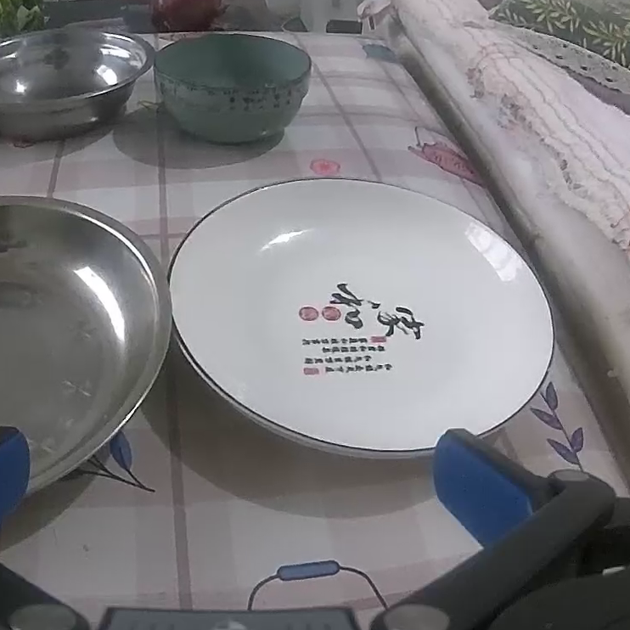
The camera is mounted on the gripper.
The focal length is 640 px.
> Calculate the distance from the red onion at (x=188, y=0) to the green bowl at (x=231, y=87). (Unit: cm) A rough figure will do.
41 cm
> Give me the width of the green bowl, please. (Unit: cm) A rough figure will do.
10 cm
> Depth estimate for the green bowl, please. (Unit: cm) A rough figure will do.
40 cm
